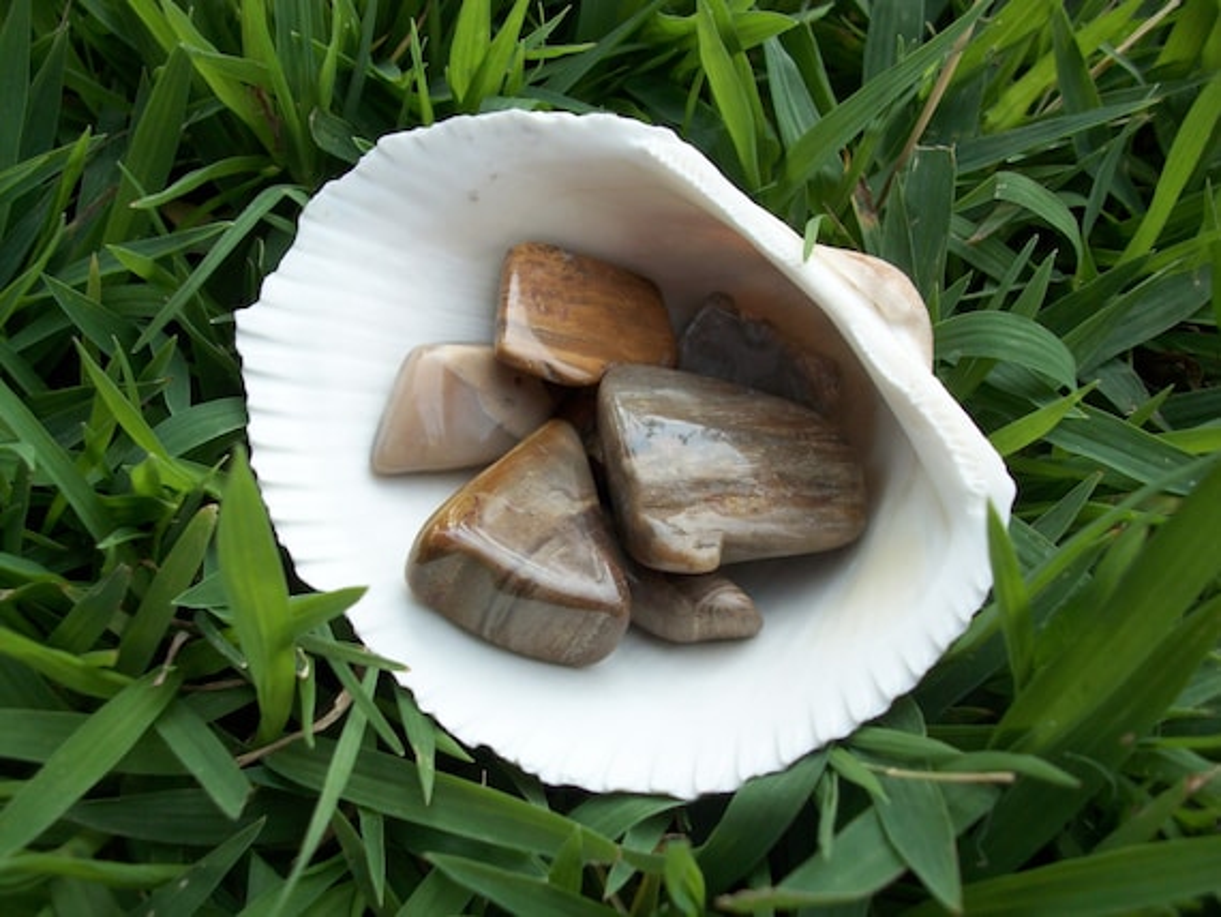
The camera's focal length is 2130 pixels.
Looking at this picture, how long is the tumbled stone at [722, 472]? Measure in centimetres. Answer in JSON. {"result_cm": 3.0}
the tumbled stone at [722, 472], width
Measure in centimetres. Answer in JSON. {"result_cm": 2.1}
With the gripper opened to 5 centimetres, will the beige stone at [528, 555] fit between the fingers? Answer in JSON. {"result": true}
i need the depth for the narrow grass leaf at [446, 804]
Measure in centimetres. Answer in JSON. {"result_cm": 21.3}
